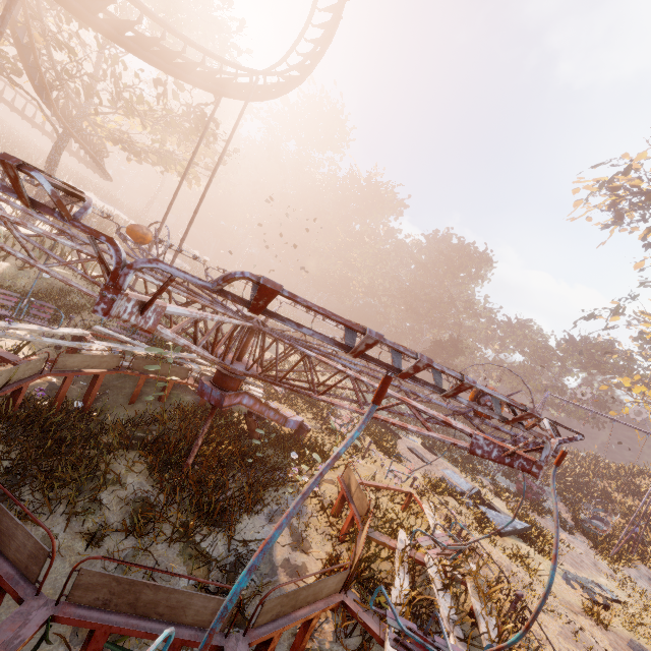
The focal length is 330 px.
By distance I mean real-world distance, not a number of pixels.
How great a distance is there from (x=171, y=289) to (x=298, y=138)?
227ft

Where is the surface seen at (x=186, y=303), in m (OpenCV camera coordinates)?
(-2.58, -0.41, 6.05)

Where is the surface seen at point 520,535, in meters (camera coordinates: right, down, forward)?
(7.30, 7.87, 12.20)

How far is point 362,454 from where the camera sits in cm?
1223

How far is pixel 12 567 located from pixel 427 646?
13.0 feet

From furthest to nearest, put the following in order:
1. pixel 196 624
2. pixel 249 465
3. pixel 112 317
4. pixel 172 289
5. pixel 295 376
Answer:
pixel 295 376 > pixel 249 465 > pixel 172 289 > pixel 196 624 > pixel 112 317

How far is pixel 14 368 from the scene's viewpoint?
5.41 m

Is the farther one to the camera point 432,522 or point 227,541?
point 432,522

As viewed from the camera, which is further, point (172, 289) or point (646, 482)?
point (646, 482)

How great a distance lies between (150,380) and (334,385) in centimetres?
804

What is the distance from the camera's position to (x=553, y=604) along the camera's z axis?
320 inches

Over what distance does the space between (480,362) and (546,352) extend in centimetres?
1149

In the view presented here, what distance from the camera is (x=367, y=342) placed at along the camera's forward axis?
1.44m

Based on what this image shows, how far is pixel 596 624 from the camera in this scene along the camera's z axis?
877 centimetres

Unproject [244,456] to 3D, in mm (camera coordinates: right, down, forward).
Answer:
(-1913, 3092, 7699)

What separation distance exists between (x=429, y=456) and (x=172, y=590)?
16.8m

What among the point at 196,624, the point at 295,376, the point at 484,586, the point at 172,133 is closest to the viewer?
the point at 196,624

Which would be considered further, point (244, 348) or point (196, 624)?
point (244, 348)

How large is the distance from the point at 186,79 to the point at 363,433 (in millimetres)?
16616

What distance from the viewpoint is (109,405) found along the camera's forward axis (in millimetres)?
7848

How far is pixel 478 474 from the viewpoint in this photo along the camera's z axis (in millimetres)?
17609

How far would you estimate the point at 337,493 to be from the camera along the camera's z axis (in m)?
8.55

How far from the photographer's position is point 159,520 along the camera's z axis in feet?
17.2
